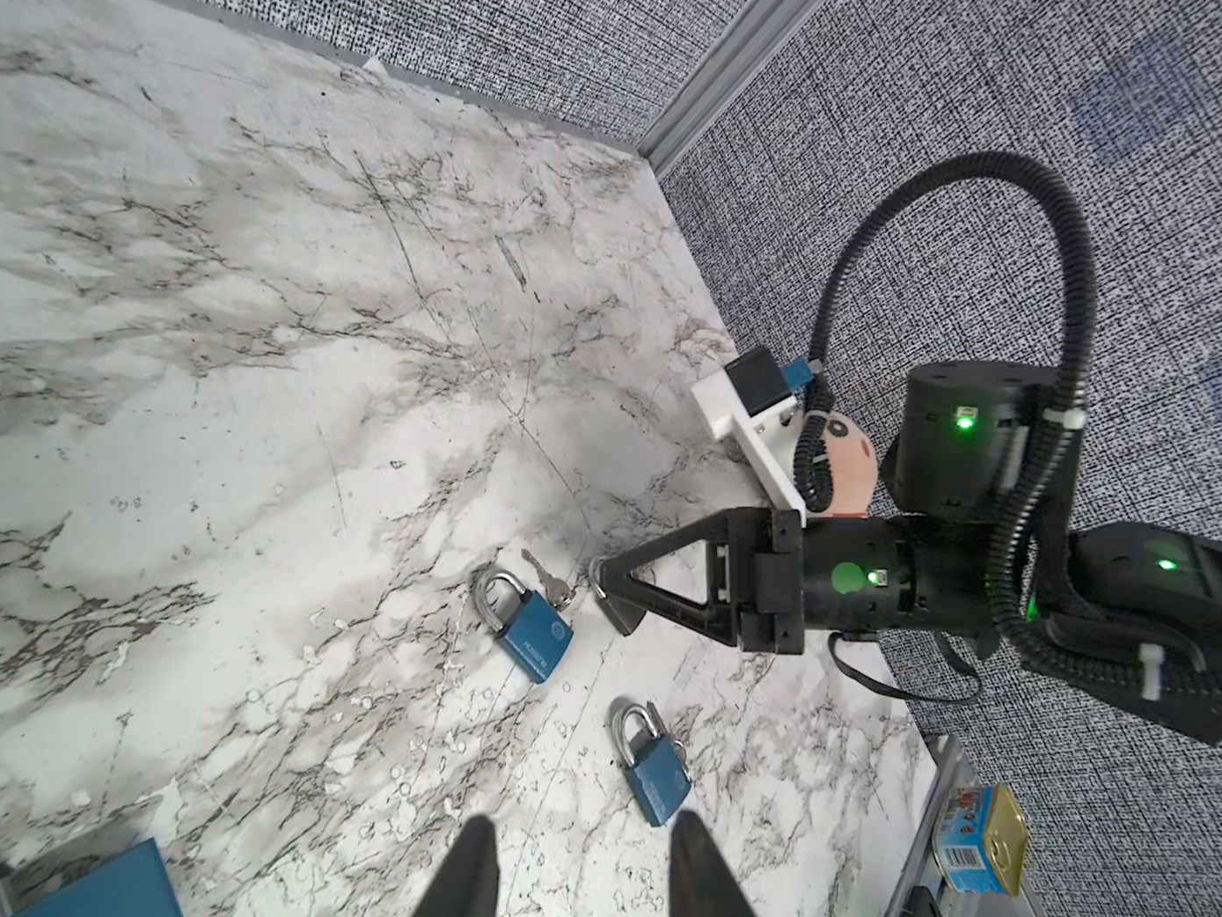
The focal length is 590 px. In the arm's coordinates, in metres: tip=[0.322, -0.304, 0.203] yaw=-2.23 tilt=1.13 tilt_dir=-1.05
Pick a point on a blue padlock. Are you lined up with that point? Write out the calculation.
Blue padlock: at (534, 633)
Spot straight below the gripper: (576, 850)
Offset right in the image ≈ 0.115 m (as if seen from straight overhead; perspective puts the point's pixel left of the landing spot)
Offset up in the image ≈ 0.106 m
Image right, in the arm's axes = (cos(yaw), sin(yaw)) = (cos(-2.23), sin(-2.23)) = (-0.612, -0.790)
Image up, in the arm's axes = (-sin(yaw), cos(yaw)) = (0.790, -0.612)
Move = offset right * image right + offset up * image up = 0.115 * (-0.612, -0.790) + 0.106 * (0.790, -0.612) = (0.013, -0.156) m
Goal = tip + move = (0.322, -0.304) + (0.013, -0.156) = (0.335, -0.460) m
Length of the move = sqrt(0.013^2 + (-0.156)^2) = 0.157 m
Lined up (within 0.02 m)? 0.157 >= 0.02, so no
